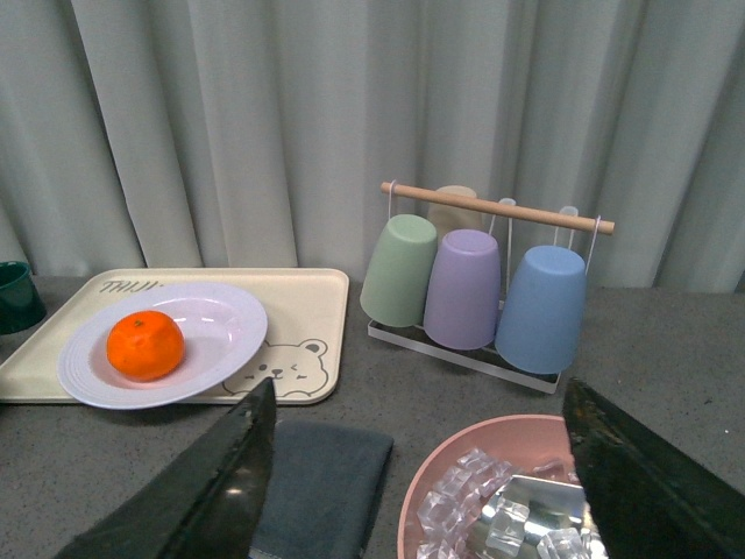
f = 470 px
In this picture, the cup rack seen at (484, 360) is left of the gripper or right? right
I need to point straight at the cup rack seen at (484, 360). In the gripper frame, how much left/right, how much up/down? right: 0.11 meters, then down: 0.26 meters
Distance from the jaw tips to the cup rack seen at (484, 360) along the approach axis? 0.33 meters
